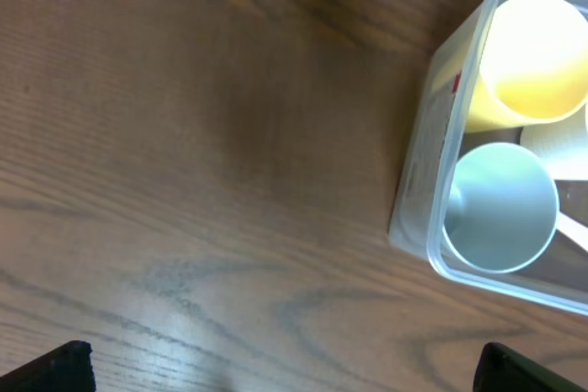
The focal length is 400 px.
**Shift the hand to face the yellow cup at x=540, y=57: how much over and up or down?**
6.6 in right, 2.2 in up

**How far is the yellow cup at x=540, y=57 from me, looking through this camera?**
10.0 in

**In this image, how far are the gripper's fingertips from the container at x=567, y=282?**
13.4 in

